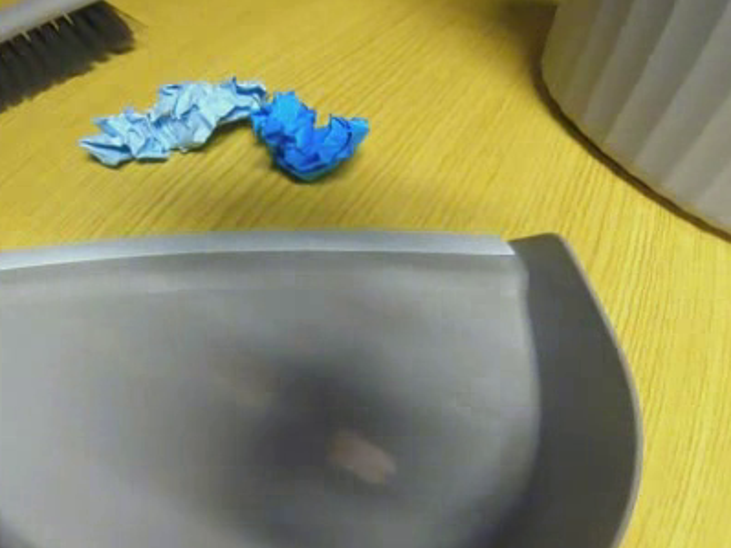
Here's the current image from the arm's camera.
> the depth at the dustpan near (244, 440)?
6.2 inches
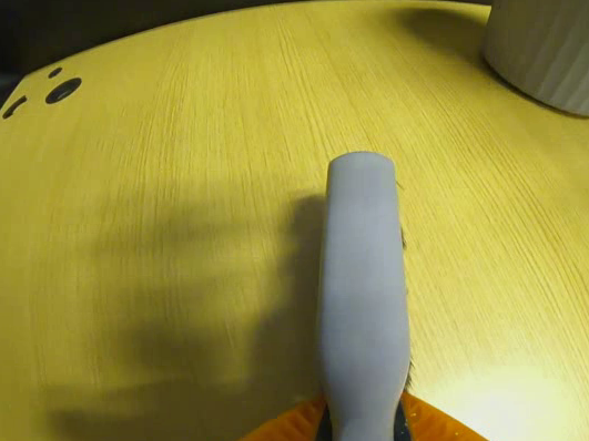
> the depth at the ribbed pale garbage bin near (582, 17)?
6.4 inches
